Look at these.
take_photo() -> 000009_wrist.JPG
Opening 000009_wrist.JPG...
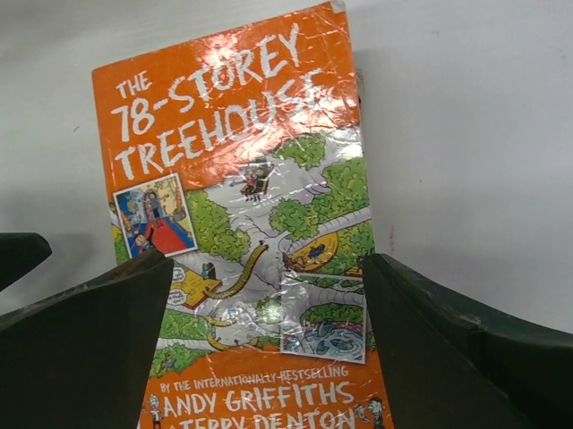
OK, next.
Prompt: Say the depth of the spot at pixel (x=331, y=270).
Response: 17.0 cm

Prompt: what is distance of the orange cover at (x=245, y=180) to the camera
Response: 17.7 cm

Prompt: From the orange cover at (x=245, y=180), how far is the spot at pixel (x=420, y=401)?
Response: 11.5 cm

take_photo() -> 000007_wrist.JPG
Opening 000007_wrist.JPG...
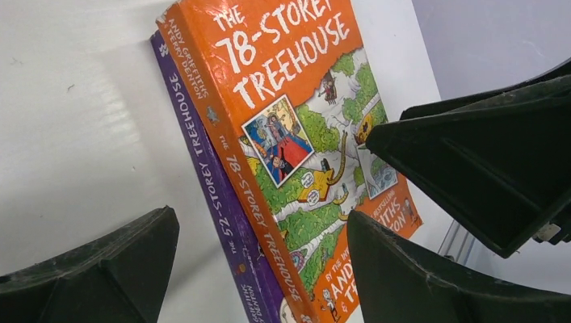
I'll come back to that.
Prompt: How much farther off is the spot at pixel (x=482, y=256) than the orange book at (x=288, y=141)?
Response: 37.6 cm

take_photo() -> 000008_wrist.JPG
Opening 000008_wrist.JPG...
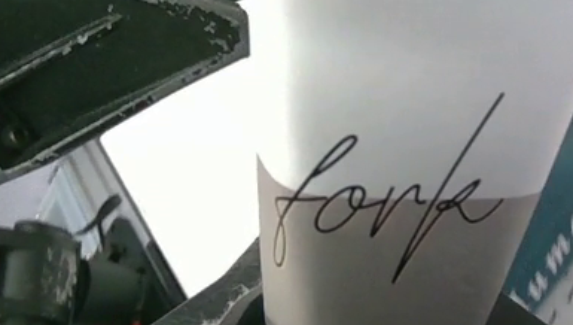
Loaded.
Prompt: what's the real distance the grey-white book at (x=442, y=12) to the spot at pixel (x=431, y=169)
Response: 1.8 cm

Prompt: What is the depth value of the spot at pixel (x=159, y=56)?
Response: 18.2 cm

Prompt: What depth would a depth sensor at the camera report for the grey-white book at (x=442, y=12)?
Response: 6.2 cm

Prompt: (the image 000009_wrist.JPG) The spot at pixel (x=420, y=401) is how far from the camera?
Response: 9.7 cm

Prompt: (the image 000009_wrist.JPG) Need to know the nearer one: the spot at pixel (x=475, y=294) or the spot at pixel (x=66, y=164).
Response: the spot at pixel (x=475, y=294)

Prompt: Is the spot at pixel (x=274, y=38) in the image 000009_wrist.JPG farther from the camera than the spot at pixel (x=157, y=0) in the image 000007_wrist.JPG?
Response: no

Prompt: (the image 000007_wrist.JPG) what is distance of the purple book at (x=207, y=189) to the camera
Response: 19.7 cm

